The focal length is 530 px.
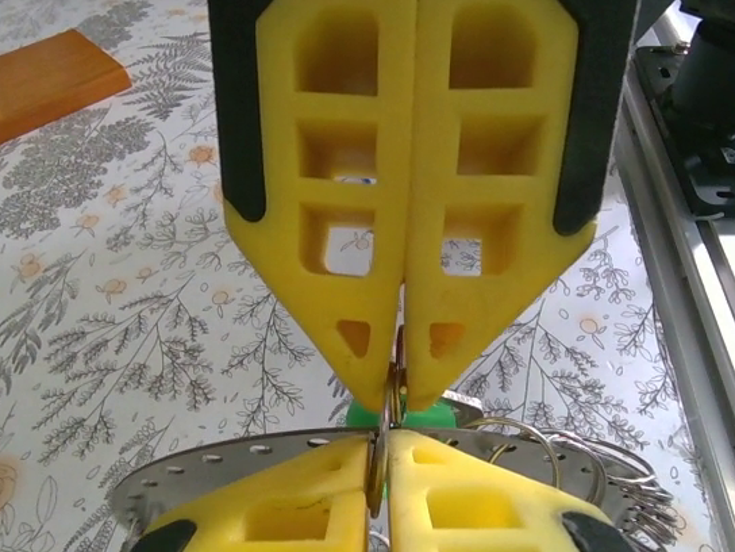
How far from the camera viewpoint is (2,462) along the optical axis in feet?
0.808

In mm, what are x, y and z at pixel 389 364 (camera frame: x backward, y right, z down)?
(-78, 3, 13)

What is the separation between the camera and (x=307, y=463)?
80mm

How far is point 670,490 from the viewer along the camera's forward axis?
0.219 metres

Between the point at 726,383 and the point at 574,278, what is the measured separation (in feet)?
0.285

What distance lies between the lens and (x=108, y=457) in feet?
0.802

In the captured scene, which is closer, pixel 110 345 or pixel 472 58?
pixel 472 58

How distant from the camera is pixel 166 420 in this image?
0.255 m

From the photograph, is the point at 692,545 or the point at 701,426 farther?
the point at 701,426

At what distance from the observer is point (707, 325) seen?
0.270 metres

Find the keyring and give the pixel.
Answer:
(396, 376)

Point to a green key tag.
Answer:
[368, 417]

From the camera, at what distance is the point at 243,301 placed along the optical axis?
299 millimetres

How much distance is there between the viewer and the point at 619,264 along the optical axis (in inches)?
11.75

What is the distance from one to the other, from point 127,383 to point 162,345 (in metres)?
0.026

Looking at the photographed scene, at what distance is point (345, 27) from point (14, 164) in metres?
0.434

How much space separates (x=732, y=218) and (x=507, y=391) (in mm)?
192

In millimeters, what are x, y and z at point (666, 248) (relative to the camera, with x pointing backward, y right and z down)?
(-306, 175, -16)

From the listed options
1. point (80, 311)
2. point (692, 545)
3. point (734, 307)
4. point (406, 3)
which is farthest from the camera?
point (80, 311)
